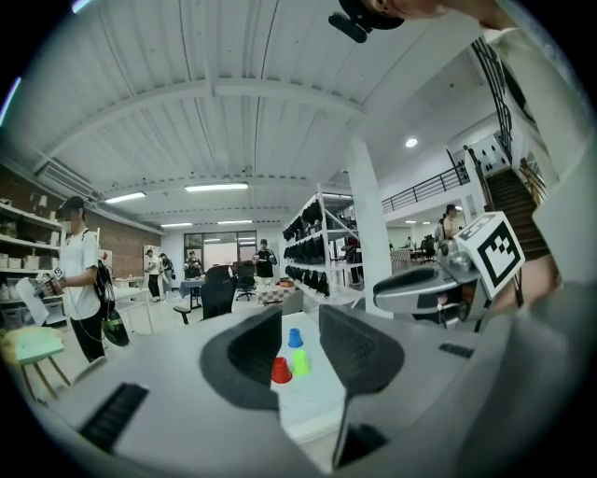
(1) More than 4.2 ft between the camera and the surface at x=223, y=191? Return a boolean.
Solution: True
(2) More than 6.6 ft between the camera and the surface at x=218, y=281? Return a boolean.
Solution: False
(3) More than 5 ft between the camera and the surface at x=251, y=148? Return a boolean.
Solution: True
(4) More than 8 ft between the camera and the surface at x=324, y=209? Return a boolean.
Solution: False
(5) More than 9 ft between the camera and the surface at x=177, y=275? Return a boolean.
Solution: True
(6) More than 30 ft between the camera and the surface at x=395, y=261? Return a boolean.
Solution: False
